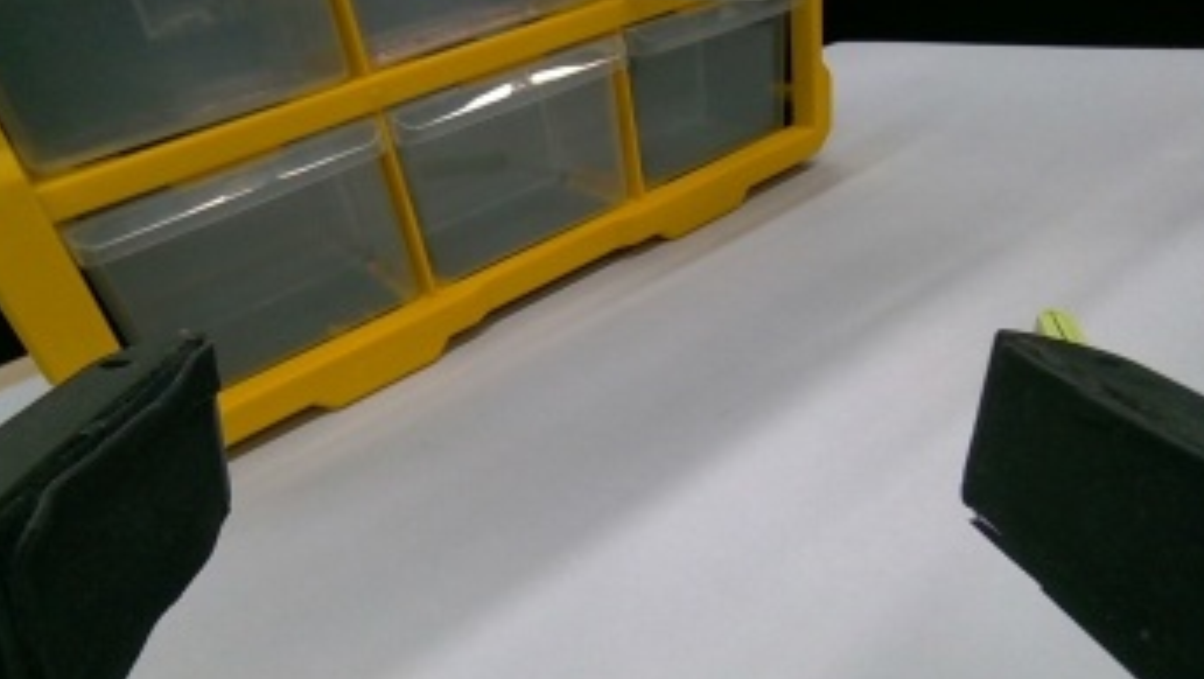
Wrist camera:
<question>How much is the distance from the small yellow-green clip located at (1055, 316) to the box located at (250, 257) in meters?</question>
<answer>It's about 0.291 m.</answer>
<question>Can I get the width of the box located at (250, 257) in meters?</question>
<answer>Looks like 0.075 m.</answer>
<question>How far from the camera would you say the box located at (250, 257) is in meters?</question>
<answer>Close to 0.289 m.</answer>
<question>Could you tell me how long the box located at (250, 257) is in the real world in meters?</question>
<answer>Approximately 0.112 m.</answer>
